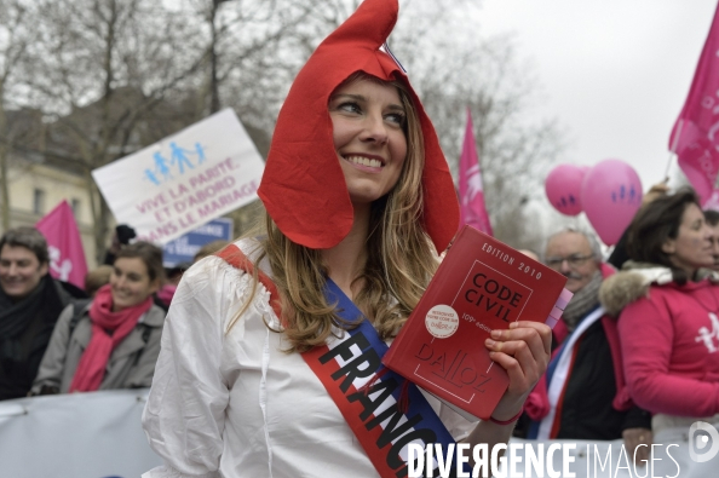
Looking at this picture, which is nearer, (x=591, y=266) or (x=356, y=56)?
(x=356, y=56)

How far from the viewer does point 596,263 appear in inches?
189

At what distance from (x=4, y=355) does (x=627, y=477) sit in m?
3.38

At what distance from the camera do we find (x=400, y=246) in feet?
6.89

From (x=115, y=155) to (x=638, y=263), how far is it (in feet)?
47.0

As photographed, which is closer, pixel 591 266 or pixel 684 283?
pixel 684 283

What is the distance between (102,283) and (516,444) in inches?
149

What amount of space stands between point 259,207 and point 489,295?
2.67 feet

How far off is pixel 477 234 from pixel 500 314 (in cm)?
18

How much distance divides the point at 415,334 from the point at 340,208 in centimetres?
38

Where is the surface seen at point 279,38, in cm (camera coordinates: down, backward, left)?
(-383, -1537, 153)

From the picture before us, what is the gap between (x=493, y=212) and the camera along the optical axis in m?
34.9

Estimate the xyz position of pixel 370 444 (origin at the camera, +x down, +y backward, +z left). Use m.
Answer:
(0.46, -1.79, -0.03)

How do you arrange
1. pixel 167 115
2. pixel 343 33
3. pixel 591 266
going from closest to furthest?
pixel 343 33
pixel 591 266
pixel 167 115

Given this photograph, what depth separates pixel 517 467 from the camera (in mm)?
3656

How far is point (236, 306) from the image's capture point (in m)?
1.83

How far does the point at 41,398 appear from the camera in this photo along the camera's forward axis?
3.53 m

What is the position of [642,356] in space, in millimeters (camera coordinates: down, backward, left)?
(489, -3355, -1177)

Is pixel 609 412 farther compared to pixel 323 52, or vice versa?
pixel 609 412

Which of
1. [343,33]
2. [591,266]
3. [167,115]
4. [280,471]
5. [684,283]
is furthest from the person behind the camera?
[167,115]

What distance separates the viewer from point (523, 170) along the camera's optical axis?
106 ft

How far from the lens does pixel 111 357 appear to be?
4.49 m

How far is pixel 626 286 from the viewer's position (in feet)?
11.6
